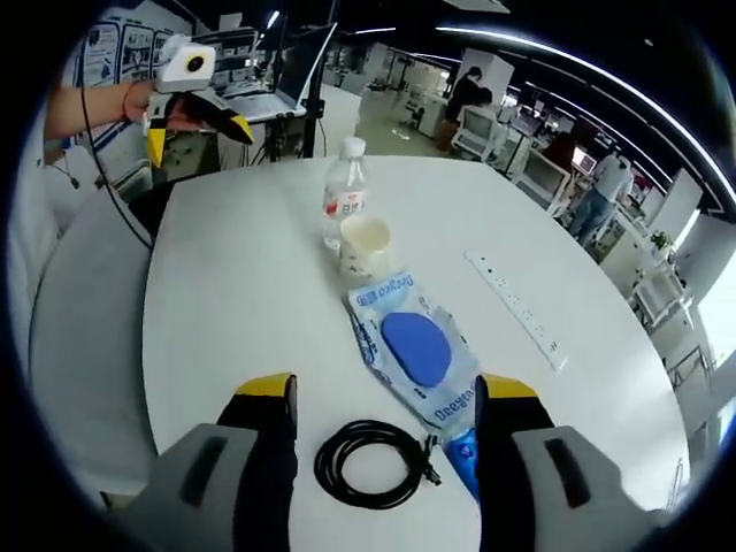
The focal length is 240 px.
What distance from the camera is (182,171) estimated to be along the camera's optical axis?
1691 millimetres

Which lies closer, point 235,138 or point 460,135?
point 235,138

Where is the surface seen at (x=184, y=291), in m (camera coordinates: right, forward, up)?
(-0.288, 0.268, -0.035)

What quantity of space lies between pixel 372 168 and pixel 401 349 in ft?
1.698

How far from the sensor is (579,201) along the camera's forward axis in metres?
1.921

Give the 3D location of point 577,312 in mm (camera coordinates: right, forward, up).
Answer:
(461, 426, -104)

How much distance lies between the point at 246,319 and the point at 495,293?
1.312ft

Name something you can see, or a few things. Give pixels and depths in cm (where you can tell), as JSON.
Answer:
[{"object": "blue oval lid", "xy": [411, 353], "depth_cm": 28.4}, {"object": "round white table", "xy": [242, 276], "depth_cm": 31.4}, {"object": "coiled black cable", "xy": [372, 461]}, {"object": "white paper cup", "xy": [363, 248], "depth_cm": 29.6}, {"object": "white power strip", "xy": [515, 307], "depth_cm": 39.1}, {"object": "red label", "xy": [344, 202], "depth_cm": 32.3}]

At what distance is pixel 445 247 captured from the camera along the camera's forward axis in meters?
0.460

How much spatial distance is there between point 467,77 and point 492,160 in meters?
1.368

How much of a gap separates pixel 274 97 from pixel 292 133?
1.960m

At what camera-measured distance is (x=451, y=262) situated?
43.5cm

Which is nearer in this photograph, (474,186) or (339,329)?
(339,329)

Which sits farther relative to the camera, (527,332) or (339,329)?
(527,332)

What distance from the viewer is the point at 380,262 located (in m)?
0.318

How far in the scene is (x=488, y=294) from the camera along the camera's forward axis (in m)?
0.397

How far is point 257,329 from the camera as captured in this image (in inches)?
10.57

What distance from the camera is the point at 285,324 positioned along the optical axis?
0.284 meters
